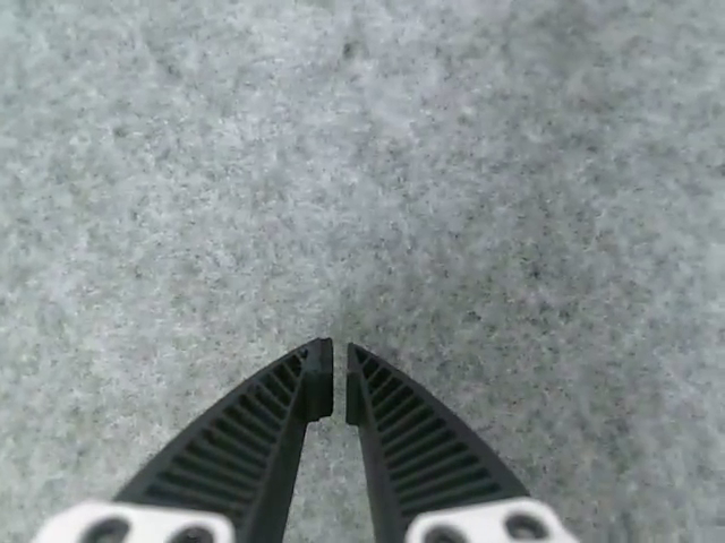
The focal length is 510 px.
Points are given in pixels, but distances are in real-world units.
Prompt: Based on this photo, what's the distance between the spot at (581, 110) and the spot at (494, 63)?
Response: roughly 2.8 centimetres

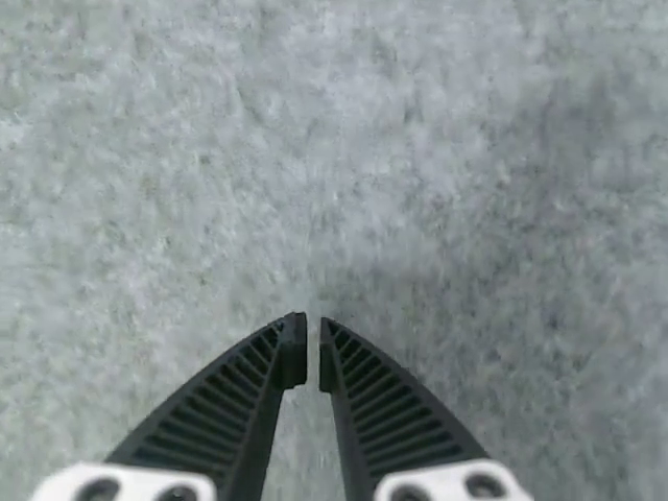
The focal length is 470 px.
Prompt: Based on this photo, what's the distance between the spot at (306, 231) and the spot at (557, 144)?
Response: roughly 8.8 centimetres

